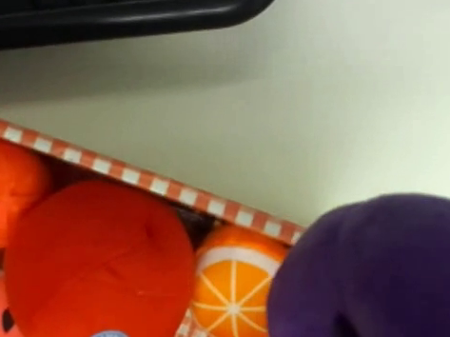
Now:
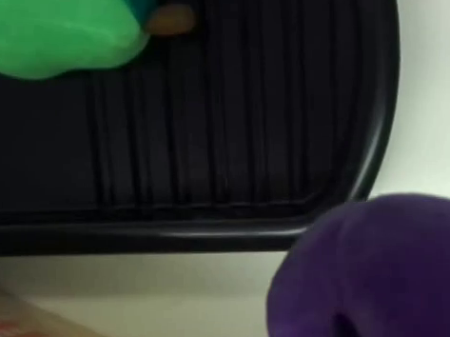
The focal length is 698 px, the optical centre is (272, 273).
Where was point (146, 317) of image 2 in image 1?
[90, 117]
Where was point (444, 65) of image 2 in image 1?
out of view
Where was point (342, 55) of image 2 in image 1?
out of view
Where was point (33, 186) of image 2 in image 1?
out of view
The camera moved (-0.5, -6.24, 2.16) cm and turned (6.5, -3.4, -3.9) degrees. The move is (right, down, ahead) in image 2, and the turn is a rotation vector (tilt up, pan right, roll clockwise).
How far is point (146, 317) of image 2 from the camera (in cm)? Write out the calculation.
Same point in image 1: (90, 117)
Lens distortion: small
Corrected for the turn = (90, 117) rotated by (-6.5, 3.4, 3.9) degrees = (145, 190)
Shift in y = 190 - 317 = -127 px
Pixels from centre = 190 - 273 = -83 px
Depth = (focal length * move down - pixels from centre * move ahead) / shift = (698 * (-6.24) - (-83) * 2.16) / (-127) = (-4355.52 - (-179.28)) / (-127) = -4176.24 / (-127) = 32.9 cm
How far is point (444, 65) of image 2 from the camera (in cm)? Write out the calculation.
Same point in image 1: out of view, so can't triangulate
Depth by eye ~ 28.9 cm
